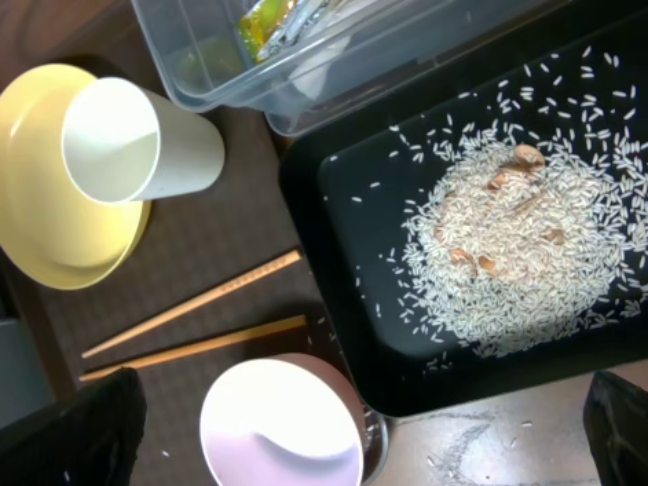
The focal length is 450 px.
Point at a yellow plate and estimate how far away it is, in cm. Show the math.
Pixel: (68, 236)
Endpoints: (13, 82), (98, 282)
Size in pixels = √((98 - 13)² + (282 - 82)²) = 217 px
Actual size ≈ 18.3 cm
Distance from the camera = focal length · actual size / size in pixels = 450 · 18.3 / 217 = 37.9 cm
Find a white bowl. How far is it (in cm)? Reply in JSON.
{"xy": [282, 412], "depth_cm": 34.0}
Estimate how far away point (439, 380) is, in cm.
29.9
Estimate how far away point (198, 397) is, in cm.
36.9
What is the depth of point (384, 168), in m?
0.30
